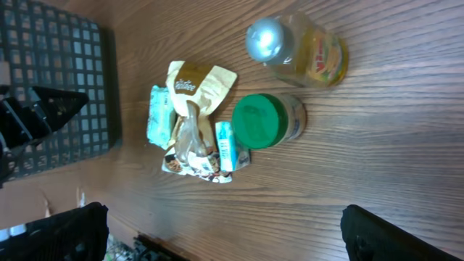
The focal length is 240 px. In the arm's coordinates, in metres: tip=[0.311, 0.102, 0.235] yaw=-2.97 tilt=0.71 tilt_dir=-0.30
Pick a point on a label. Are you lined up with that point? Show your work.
Label: at (324, 69)
Where the gripper would land if it went straight down: (351, 137)
Offset right in the picture: about -0.015 m
Offset up in the picture: about 0.075 m
Picture right, in the arm's axes = (cos(yaw), sin(yaw)) = (cos(-2.97), sin(-2.97)) = (-0.985, -0.171)
Picture up, in the arm's axes = (-sin(yaw), cos(yaw)) = (0.171, -0.985)
Move = offset right * picture right + offset up * picture up = -0.015 * (-0.985, -0.171) + 0.075 * (0.171, -0.985) = (0.028, -0.071) m
New position = tip + move = (0.311, 0.102) + (0.028, -0.071) = (0.339, 0.031) m
Distance to move = sqrt(0.028^2 + (-0.071)^2) = 0.076 m
Lined up (within 0.02 m)? 0.076 >= 0.02, so no
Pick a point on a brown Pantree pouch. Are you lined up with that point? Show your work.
Brown Pantree pouch: at (199, 83)
Where the gripper would land if it went straight down: (351, 137)
Offset right in the picture: about -0.217 m
Offset up in the picture: about 0.070 m
Picture right, in the arm's axes = (cos(yaw), sin(yaw)) = (cos(-2.97), sin(-2.97)) = (-0.985, -0.171)
Picture up, in the arm's axes = (-sin(yaw), cos(yaw)) = (0.171, -0.985)
Move = offset right * picture right + offset up * picture up = -0.217 * (-0.985, -0.171) + 0.070 * (0.171, -0.985) = (0.226, -0.032) m
New position = tip + move = (0.311, 0.102) + (0.226, -0.032) = (0.537, 0.070) m
Distance to move = sqrt(0.226^2 + (-0.032)^2) = 0.228 m
Lined up (within 0.02 m)? 0.228 >= 0.02, so no
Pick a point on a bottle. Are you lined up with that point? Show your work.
Bottle: at (299, 50)
Where the gripper would land if it went straight down: (351, 137)
Offset right in the picture: about -0.019 m
Offset up in the picture: about 0.084 m
Picture right, in the arm's axes = (cos(yaw), sin(yaw)) = (cos(-2.97), sin(-2.97)) = (-0.985, -0.171)
Picture up, in the arm's axes = (-sin(yaw), cos(yaw)) = (0.171, -0.985)
Move = offset right * picture right + offset up * picture up = -0.019 * (-0.985, -0.171) + 0.084 * (0.171, -0.985) = (0.033, -0.079) m
New position = tip + move = (0.311, 0.102) + (0.033, -0.079) = (0.344, 0.023) m
Distance to move = sqrt(0.033^2 + (-0.079)^2) = 0.086 m
Lined up (within 0.02 m)? 0.086 >= 0.02, so no
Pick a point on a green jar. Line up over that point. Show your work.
Green jar: at (270, 114)
Where the gripper would land if it went straight down: (351, 137)
Offset right in the picture: about -0.070 m
Offset up in the picture: about 0.029 m
Picture right, in the arm's axes = (cos(yaw), sin(yaw)) = (cos(-2.97), sin(-2.97)) = (-0.985, -0.171)
Picture up, in the arm's axes = (-sin(yaw), cos(yaw)) = (0.171, -0.985)
Move = offset right * picture right + offset up * picture up = -0.070 * (-0.985, -0.171) + 0.029 * (0.171, -0.985) = (0.074, -0.017) m
New position = tip + move = (0.311, 0.102) + (0.074, -0.017) = (0.385, 0.085) m
Distance to move = sqrt(0.074^2 + (-0.017)^2) = 0.076 m
Lined up before the move (within 0.02 m)? 0.076 >= 0.02, so no
